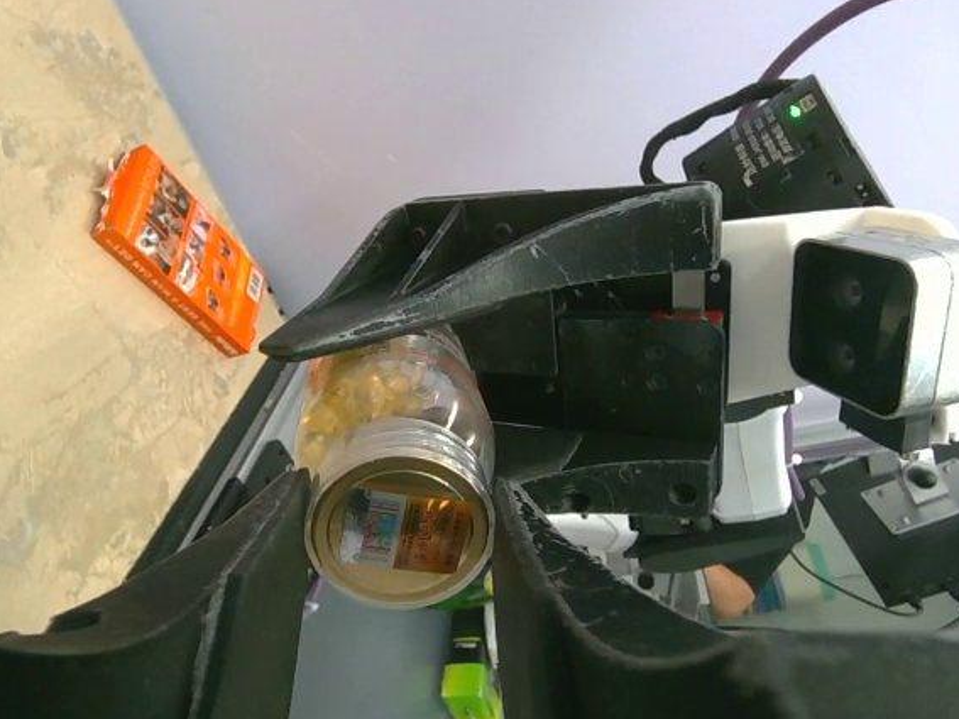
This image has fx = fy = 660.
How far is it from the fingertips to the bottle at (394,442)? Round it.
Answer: 2 cm
